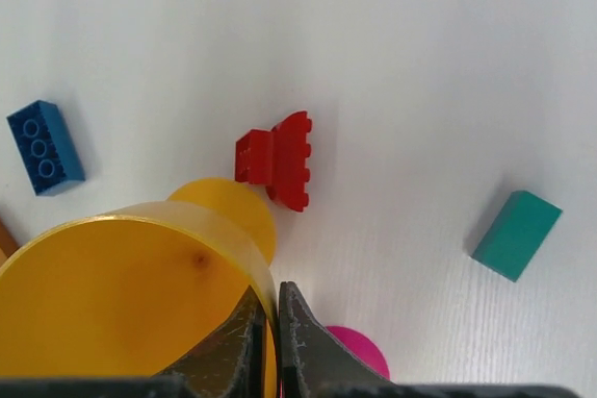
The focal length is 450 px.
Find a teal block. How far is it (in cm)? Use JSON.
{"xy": [516, 233], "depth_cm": 26.5}
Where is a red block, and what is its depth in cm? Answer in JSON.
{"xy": [277, 160], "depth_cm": 28.3}
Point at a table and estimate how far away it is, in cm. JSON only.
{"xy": [469, 70], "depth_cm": 28.7}
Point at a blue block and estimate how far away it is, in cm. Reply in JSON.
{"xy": [45, 148], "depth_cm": 32.8}
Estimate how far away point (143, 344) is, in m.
0.173
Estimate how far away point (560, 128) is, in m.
0.279
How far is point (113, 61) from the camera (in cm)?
33.5
